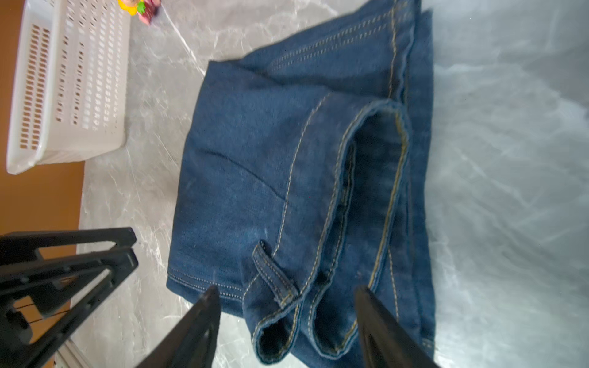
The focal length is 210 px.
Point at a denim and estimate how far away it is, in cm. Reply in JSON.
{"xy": [299, 217], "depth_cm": 13.7}
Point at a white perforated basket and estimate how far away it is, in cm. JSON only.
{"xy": [70, 77], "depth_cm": 30.1}
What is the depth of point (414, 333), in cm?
12.3
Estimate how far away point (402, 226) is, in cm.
12.6
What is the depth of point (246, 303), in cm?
14.7
